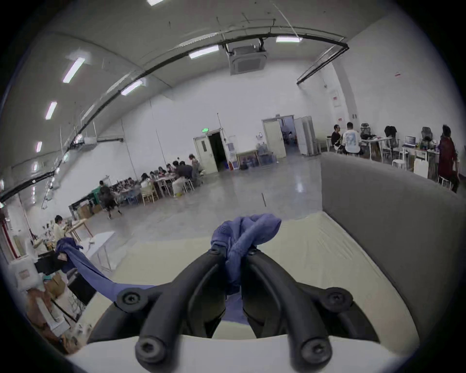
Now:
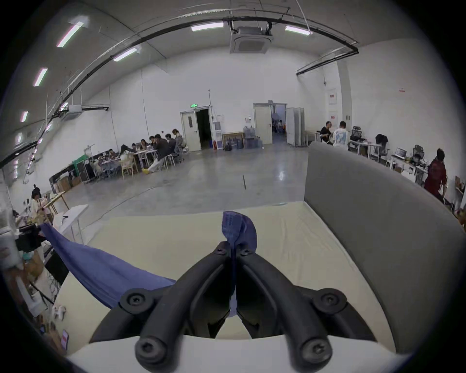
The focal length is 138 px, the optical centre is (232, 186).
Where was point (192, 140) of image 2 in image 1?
[207, 163]
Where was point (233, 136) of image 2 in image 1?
[247, 155]
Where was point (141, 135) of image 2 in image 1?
[158, 163]
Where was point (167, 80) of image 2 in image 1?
[176, 107]
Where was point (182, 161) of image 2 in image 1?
[201, 184]
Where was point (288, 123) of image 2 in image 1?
[299, 134]
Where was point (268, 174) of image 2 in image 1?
[286, 189]
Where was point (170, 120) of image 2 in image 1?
[184, 146]
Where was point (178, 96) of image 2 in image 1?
[188, 122]
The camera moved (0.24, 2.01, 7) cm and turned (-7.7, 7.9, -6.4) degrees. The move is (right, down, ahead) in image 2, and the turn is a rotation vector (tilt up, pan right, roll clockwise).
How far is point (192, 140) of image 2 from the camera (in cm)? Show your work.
In image 1: (207, 163)
Lens distortion: small
Without the rotation = (207, 163) rotated by (7.7, -7.9, 6.4) degrees = (190, 138)
Disparity in x = 190 - 192 = -2 px, too small to triangulate
Depth ~ 642.0 cm
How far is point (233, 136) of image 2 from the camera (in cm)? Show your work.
In image 1: (247, 155)
Lens distortion: small
Without the rotation = (247, 155) rotated by (7.7, -7.9, 6.4) degrees = (233, 136)
Disparity in x = 233 - 233 = 0 px, too small to triangulate
Depth ~ 605.1 cm
